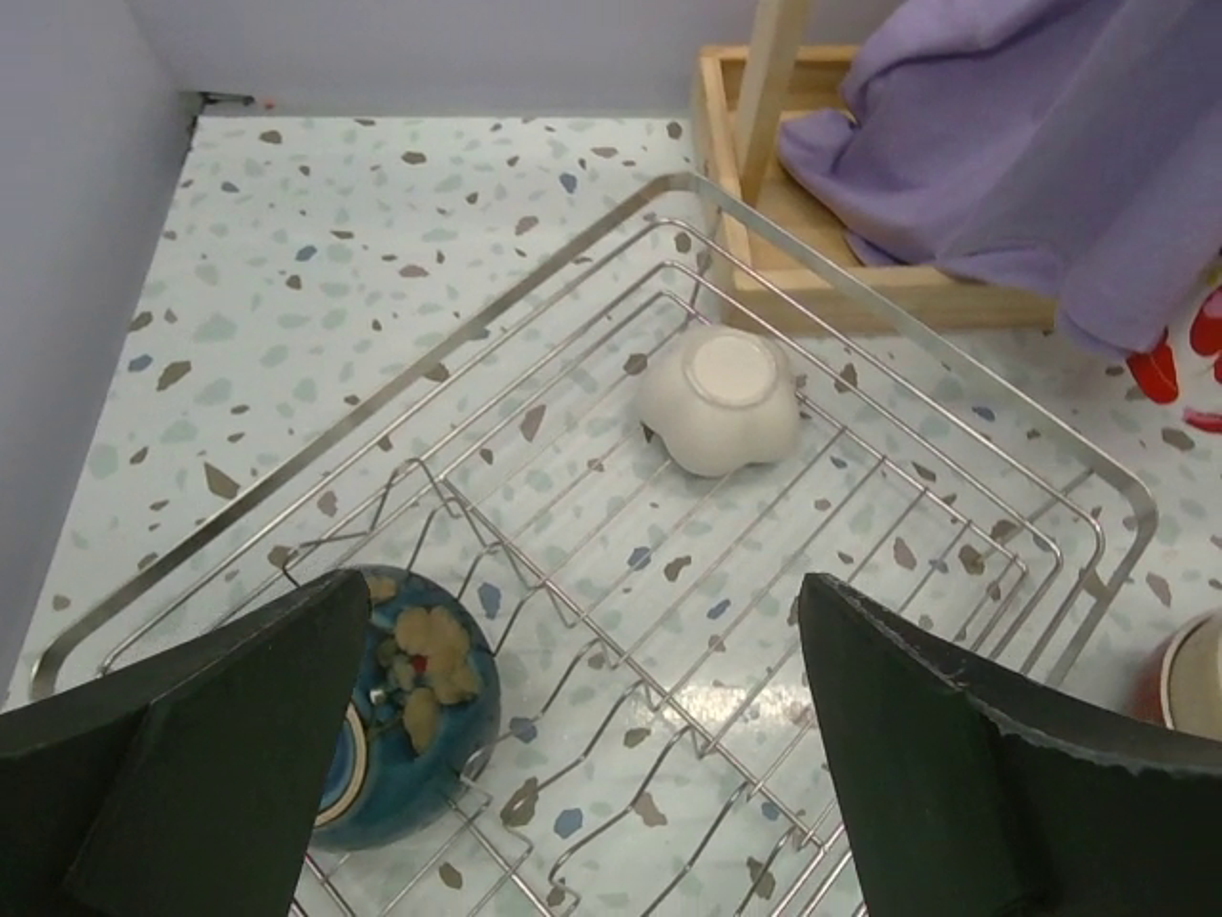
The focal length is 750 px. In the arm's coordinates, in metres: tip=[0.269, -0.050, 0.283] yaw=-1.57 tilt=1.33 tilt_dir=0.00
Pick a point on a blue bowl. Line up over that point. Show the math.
Blue bowl: pixel (403, 698)
Going straight down, the gripper lands at: (595, 756)
Offset right in the picture ≈ -0.073 m
Offset up in the picture ≈ 0.008 m
Picture right, in the arm's axes = (cos(yaw), sin(yaw)) = (cos(-1.57), sin(-1.57)) = (0.001, -1.000)
Picture up, in the arm's axes = (-sin(yaw), cos(yaw)) = (1.000, 0.001)
Move = offset right × picture right + offset up × picture up = -0.073 × (0.001, -1.000) + 0.008 × (1.000, 0.001) = (0.008, 0.073) m
Goal = tip + move = (0.269, -0.050) + (0.008, 0.073) = (0.277, 0.023) m
Length of the move = √(0.008² + 0.073²) = 0.073 m
Lined up to begin with (within 0.02 m)? 0.073 ≥ 0.02, so no
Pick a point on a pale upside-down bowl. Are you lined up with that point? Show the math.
Pale upside-down bowl: pixel (720, 400)
Going straight down, the gripper lands at: (595, 756)
Offset right in the picture ≈ 0.066 m
Offset up in the picture ≈ 0.176 m
Picture right, in the arm's axes = (cos(yaw), sin(yaw)) = (cos(-1.57), sin(-1.57)) = (0.001, -1.000)
Picture up, in the arm's axes = (-sin(yaw), cos(yaw)) = (1.000, 0.001)
Move = offset right × picture right + offset up × picture up = 0.066 × (0.001, -1.000) + 0.176 × (1.000, 0.001) = (0.176, -0.066) m
Goal = tip + move = (0.269, -0.050) + (0.176, -0.066) = (0.445, -0.116) m
Length of the move = √(0.176² + (-0.066)²) = 0.188 m
Lined up (within 0.02 m)? 0.188 ≥ 0.02, so no
